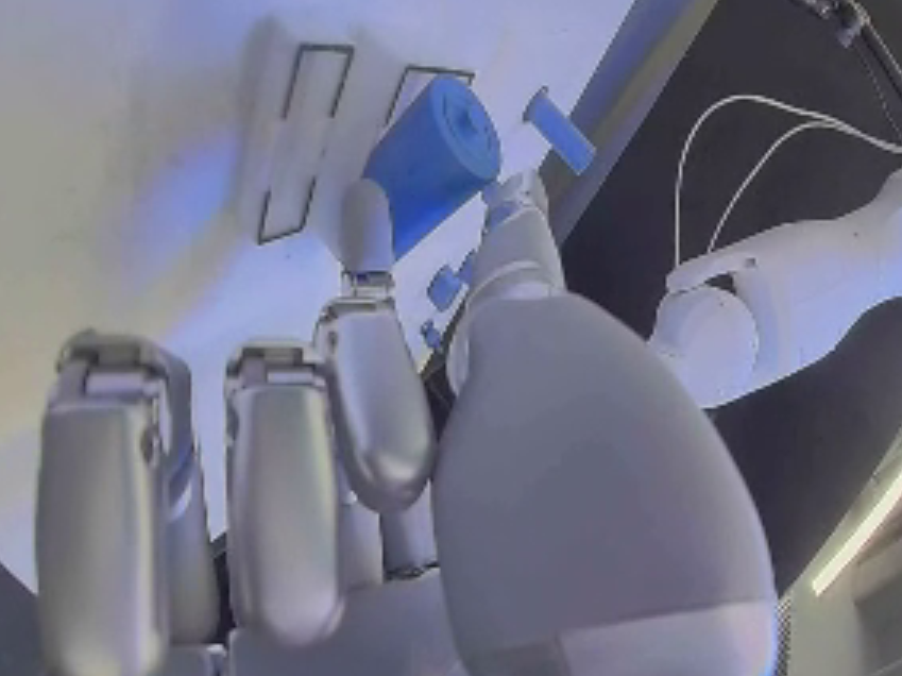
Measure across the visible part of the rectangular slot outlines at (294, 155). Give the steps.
Physical size ≈ 5.5 cm
Edge pixels: (271, 240), (326, 47)
Size in pixels = √((326 - 271)² + (240 - 47)²) = 201 px
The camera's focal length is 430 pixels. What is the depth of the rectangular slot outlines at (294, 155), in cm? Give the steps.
Depth = focal length · physical size / size in pixels = 430 · 5.5 / 201 = 11.8 cm
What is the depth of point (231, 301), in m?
0.16
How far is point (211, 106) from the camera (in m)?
0.10
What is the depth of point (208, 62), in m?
0.09
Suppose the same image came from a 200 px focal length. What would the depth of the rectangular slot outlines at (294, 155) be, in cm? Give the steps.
Depth = focal length · physical size / size in pixels = 200 · 5.5 / 201 = 5.5 cm
